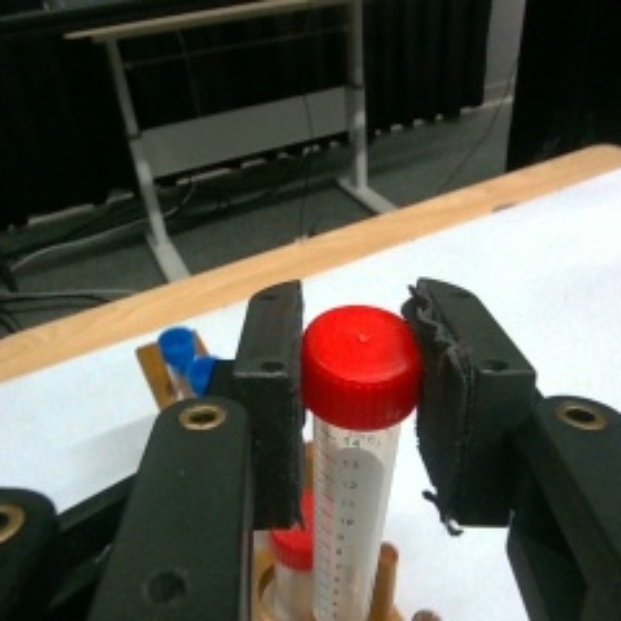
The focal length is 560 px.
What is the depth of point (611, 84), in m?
1.30
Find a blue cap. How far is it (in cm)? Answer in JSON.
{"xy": [177, 337], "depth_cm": 26.0}
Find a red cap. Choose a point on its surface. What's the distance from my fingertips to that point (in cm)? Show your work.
Where the fingertips would meet: at (353, 348), depth ≈ 11.4 cm
Red cap: at (360, 355), depth ≈ 8.9 cm
Ahead = object depth - fingertip depth = 8.9 - 11.4 = -2.5 cm
Right of the fingertips ≈ -0.1 cm
Down from the fingertips ≈ 0.0 cm
Total distance = √(ahead² + right² + down²) = √((-2.5)² + (-0.1)² + 0.0²) = 2.5 cm
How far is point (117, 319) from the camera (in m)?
0.52
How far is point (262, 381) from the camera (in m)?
0.07
